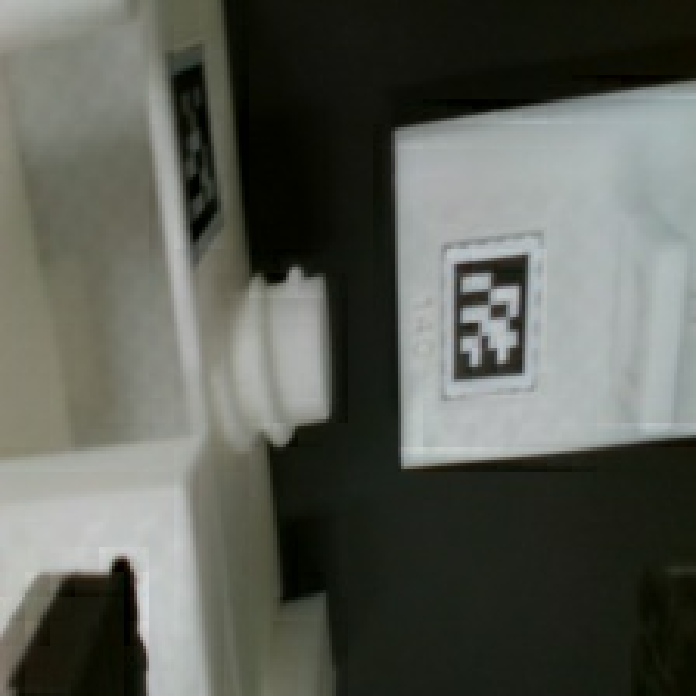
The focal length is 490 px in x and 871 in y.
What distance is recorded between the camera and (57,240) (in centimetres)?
14.3

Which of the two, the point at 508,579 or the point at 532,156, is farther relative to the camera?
the point at 508,579

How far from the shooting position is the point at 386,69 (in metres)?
0.136

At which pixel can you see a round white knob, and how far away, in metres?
[281, 349], 0.112 metres

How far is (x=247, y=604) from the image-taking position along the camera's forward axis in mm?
132

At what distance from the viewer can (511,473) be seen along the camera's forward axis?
16.0cm

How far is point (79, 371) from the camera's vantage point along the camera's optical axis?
0.497 ft

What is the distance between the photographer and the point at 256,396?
0.112m

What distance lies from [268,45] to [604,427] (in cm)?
11.2

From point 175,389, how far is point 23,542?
5.5 cm

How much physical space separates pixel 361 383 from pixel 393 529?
0.105 ft

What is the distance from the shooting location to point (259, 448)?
0.496ft

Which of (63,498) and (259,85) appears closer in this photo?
(63,498)

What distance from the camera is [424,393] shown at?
5.50 inches

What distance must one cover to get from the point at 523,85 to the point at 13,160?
0.464 ft

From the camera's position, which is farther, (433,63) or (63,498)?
(433,63)

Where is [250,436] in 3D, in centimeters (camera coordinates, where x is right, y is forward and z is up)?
(-2.5, 11.7, -1.3)

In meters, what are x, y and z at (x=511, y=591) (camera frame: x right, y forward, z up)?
(0.054, 0.169, -0.048)
